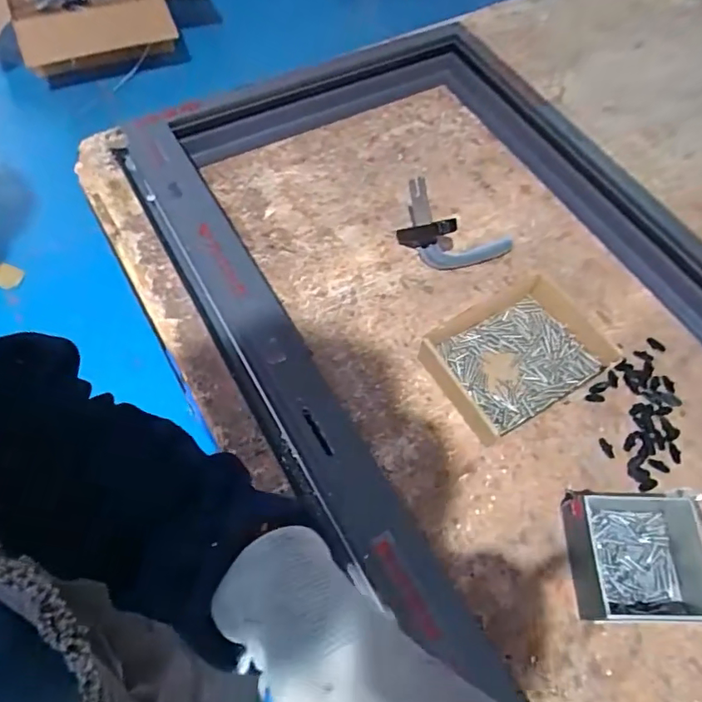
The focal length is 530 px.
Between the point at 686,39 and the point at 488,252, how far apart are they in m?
0.540

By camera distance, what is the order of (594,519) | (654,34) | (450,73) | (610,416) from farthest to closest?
(654,34), (450,73), (610,416), (594,519)

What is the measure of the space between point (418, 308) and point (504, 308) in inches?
3.98

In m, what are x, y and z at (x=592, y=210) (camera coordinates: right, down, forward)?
(0.319, -0.185, 0.706)

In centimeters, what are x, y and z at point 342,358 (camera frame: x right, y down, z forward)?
(-1.0, 0.8, 59.7)

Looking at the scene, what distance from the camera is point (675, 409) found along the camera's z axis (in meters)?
0.582

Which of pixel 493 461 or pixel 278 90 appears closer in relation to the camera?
pixel 493 461

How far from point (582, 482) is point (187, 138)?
63.3 cm

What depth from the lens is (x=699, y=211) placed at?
0.742 meters

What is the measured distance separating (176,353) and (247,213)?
0.215 meters

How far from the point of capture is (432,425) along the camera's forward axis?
56.5cm

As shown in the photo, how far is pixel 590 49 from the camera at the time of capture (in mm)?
889

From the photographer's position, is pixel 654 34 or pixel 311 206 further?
pixel 654 34

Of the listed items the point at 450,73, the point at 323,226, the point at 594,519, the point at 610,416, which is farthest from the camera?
the point at 450,73

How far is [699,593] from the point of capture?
1.594 feet

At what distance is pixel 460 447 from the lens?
1.819 feet

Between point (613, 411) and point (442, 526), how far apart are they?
0.233 meters

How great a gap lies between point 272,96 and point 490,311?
417 millimetres

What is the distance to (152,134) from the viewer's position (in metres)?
0.673

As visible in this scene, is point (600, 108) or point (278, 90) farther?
point (600, 108)

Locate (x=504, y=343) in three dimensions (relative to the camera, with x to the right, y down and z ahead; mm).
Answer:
(176, -9, 612)

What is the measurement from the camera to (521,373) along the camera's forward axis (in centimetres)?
59.3

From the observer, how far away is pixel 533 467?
1.796 feet
